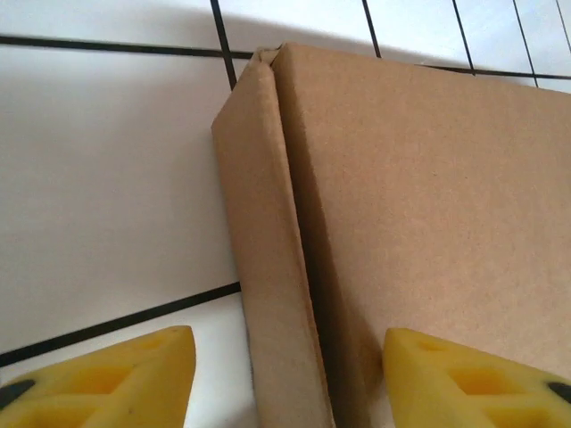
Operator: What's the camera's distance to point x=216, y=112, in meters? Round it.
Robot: Looks like 0.15 meters.
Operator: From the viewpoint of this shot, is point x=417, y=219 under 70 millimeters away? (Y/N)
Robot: N.
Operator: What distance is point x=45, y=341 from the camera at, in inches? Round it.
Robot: Maybe 4 inches.
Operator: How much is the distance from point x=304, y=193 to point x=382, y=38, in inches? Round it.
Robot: It comes to 6 inches.
